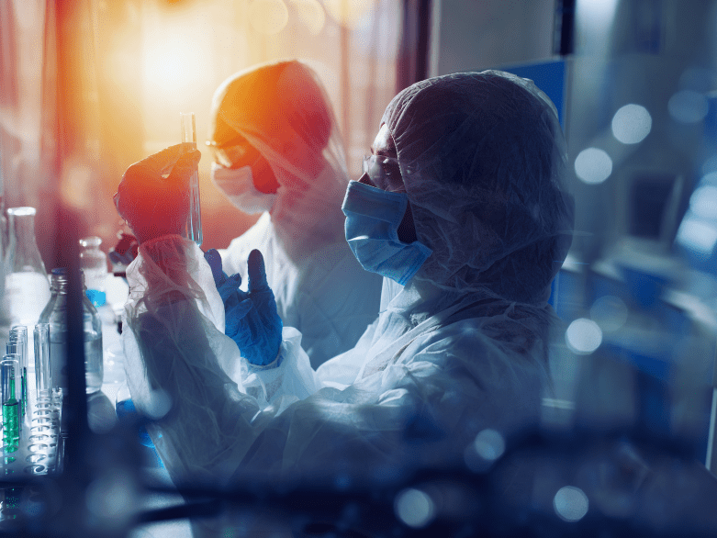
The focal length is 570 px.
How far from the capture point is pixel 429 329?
2.86 feet

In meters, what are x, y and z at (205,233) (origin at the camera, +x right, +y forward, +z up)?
(-0.71, 2.59, 0.16)

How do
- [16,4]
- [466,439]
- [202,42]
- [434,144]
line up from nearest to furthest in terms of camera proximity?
[466,439], [434,144], [16,4], [202,42]

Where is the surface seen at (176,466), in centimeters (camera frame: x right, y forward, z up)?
(-23, 70, -25)

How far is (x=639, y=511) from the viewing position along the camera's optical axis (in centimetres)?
44

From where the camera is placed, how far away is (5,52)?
2.09 meters

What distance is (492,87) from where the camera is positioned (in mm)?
844

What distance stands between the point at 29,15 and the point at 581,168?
228 cm

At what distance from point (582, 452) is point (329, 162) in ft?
4.34

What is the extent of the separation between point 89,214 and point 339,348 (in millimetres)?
1495

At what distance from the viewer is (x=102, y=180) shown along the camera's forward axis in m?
2.43

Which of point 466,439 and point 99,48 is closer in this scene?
point 466,439

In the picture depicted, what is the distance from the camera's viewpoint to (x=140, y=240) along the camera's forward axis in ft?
2.89

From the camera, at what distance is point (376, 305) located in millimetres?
1480

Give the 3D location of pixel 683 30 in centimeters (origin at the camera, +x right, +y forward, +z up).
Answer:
(126, 224, 93)

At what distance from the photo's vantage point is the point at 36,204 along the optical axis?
2.16 metres

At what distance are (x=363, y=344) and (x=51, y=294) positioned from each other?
58cm

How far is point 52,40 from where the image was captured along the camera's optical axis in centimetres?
216

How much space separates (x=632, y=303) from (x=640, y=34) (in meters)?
1.10

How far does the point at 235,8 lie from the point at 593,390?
217cm

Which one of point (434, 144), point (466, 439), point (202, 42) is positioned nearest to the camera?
point (466, 439)

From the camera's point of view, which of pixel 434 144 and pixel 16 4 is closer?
pixel 434 144
